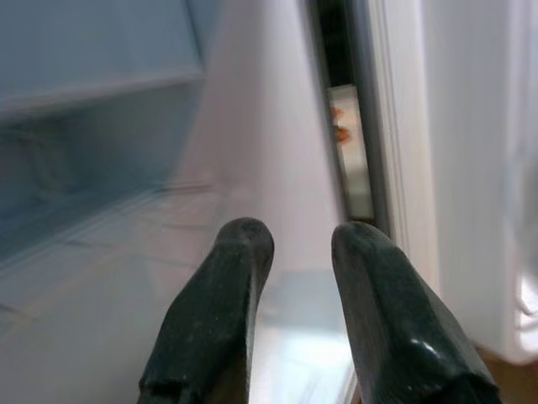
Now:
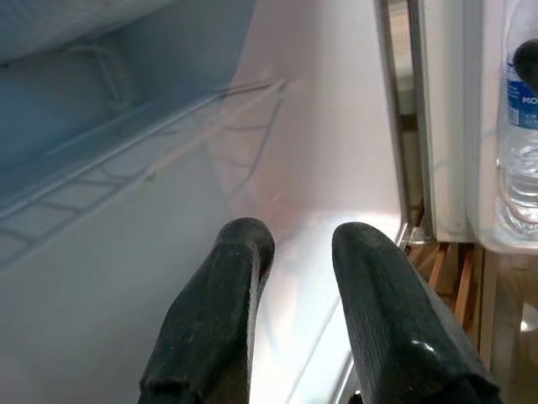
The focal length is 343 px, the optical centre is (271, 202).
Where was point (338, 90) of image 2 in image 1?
[279, 196]
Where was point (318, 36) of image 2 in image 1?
[257, 143]
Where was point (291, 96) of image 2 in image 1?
[231, 198]
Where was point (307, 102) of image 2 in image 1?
[248, 205]
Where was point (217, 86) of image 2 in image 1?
[157, 181]
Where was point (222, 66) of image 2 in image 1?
[162, 163]
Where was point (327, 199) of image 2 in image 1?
[271, 307]
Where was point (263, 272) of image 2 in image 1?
on the gripper
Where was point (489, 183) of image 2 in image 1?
hidden
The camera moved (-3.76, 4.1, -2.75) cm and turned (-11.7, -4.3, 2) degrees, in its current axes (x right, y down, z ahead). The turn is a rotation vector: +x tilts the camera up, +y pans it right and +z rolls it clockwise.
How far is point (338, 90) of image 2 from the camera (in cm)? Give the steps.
Match in image 1: (279, 196)
Lens distortion: small
Corrected for the turn = (279, 196) rotated by (11.7, 4.3, -2) degrees = (304, 124)
Shift in x = 304 - 338 = -34 px
Pixels from centre = 304 - 271 = 33 px
Depth = (focal length * move right - pixels from centre * move ahead) / shift = (343 * (-3.76) - 33 * (-2.75)) / (-34) = (-1289.68 - (-90.75)) / (-34) = -1198.93 / (-34) = 35.3 cm
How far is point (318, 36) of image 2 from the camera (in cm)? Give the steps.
Match in image 1: (257, 143)
Lens distortion: small
Corrected for the turn = (257, 143) rotated by (11.7, 4.3, -2) degrees = (279, 67)
Shift in x = 279 - 318 = -39 px
Pixels from centre = 279 - 271 = 8 px
Depth = (focal length * move right - pixels from centre * move ahead) / shift = (343 * (-3.76) - 8 * (-2.75)) / (-39) = (-1289.68 - (-22)) / (-39) = -1267.68 / (-39) = 32.5 cm
